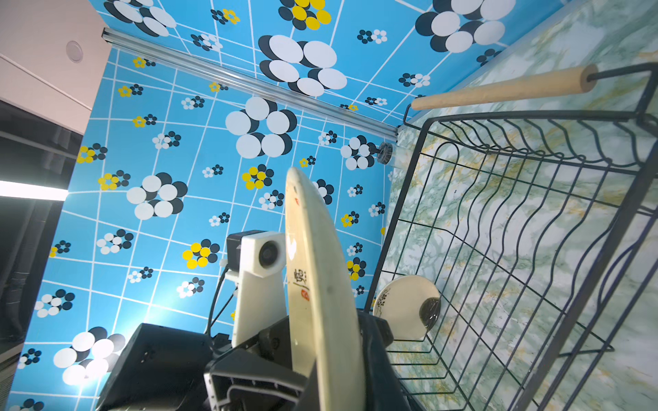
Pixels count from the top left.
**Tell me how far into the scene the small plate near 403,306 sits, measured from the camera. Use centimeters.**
50.4

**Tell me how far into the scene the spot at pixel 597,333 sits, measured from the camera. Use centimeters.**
27.1

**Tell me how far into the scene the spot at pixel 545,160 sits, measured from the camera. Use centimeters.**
35.5

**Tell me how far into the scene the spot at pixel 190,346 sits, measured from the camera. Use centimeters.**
20.4

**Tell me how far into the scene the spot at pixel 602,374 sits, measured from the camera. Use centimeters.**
26.2

